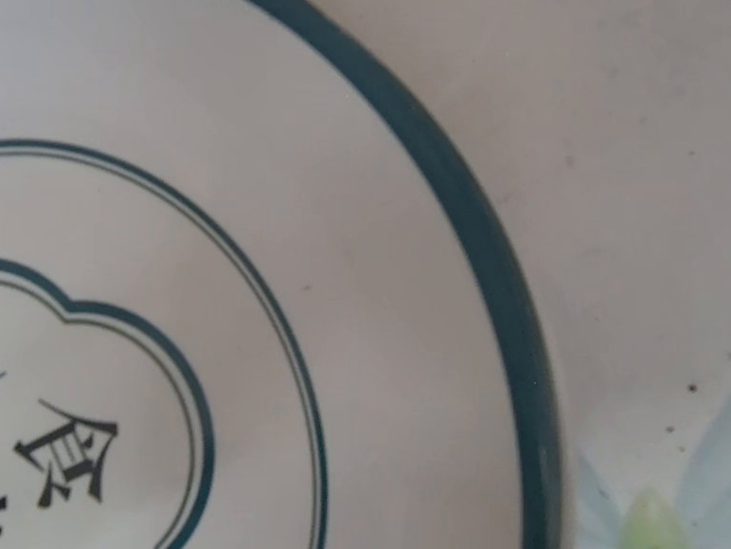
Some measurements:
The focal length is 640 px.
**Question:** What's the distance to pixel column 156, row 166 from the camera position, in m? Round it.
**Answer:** 0.11m

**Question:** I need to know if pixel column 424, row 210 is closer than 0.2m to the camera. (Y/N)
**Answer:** Y

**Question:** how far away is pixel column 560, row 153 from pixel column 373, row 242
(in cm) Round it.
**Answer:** 5cm

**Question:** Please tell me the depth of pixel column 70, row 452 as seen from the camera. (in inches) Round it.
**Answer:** 4in

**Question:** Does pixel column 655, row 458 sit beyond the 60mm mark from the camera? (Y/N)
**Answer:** Y

